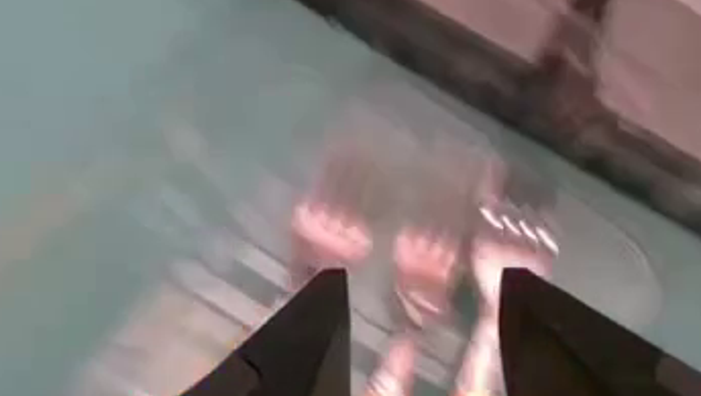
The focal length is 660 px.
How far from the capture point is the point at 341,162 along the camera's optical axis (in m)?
0.243

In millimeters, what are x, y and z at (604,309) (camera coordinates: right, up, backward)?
(87, -38, -225)

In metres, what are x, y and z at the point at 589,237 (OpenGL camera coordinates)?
(0.085, -0.014, -0.234)

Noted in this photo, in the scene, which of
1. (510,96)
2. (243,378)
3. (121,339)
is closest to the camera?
(243,378)

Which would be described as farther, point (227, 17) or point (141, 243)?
point (227, 17)

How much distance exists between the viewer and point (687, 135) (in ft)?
0.810

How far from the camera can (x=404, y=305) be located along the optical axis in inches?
8.59

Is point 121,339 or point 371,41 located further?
point 371,41

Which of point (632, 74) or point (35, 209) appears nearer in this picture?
point (35, 209)

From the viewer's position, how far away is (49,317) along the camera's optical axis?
0.710ft

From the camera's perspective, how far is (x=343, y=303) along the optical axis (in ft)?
0.303

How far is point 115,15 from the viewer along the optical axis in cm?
26.6

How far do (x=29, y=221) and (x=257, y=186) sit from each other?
0.261 ft

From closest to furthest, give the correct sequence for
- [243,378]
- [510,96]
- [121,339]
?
[243,378] < [121,339] < [510,96]

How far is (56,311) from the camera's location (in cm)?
21.8

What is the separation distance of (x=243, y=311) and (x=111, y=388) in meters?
0.048

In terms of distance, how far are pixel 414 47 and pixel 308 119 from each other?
5.1 centimetres

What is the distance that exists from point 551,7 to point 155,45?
0.529ft

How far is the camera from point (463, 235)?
22.9 cm

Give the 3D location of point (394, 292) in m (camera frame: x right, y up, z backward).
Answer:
(0.015, -0.032, -0.221)

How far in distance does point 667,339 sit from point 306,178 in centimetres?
13.7

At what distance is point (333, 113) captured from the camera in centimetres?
25.4
